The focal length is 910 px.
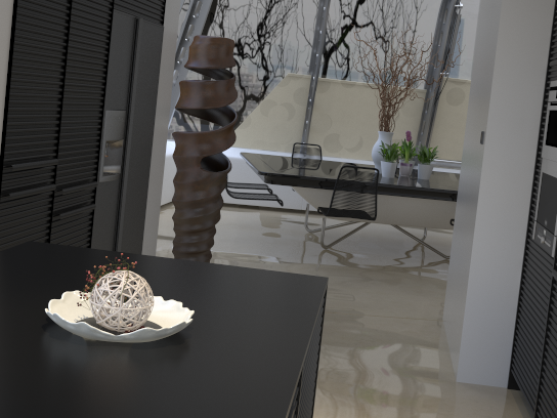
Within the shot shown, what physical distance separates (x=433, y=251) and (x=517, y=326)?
434 centimetres

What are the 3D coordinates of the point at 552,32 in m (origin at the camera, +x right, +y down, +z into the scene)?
(1.44, -0.92, 4.67)

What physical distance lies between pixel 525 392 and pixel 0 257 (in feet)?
9.02

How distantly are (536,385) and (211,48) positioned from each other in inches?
145

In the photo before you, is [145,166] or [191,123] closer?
[145,166]

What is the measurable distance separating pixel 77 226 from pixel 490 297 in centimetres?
223

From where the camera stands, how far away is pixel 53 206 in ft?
14.6

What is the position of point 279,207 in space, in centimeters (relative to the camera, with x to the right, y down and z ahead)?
(1, -2, 1141)

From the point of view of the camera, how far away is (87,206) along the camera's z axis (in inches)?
191

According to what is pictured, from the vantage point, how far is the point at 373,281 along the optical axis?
754cm

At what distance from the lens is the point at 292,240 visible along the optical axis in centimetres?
927

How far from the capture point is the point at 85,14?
4.54 m

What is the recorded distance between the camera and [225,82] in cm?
680

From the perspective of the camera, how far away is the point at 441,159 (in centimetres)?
1200

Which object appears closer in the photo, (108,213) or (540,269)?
(540,269)

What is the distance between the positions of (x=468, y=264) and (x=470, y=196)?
1.68 feet

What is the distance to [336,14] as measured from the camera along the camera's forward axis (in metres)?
11.2

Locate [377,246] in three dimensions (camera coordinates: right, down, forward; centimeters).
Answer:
(103, 39, 944)

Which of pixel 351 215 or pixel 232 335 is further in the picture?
pixel 351 215

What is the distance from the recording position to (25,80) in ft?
12.8

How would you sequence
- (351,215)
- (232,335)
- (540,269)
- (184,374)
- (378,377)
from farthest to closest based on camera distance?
(351,215), (378,377), (540,269), (232,335), (184,374)

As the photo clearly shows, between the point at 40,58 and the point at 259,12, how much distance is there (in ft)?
24.1

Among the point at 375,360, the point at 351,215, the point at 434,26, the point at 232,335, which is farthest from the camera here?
the point at 434,26
